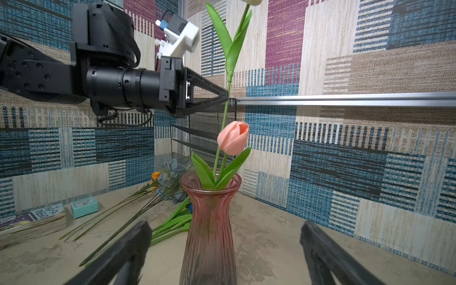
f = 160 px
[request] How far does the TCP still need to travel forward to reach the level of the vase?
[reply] 8.2 centimetres
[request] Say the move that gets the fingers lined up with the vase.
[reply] 2.3 centimetres to the left / 18.4 centimetres down
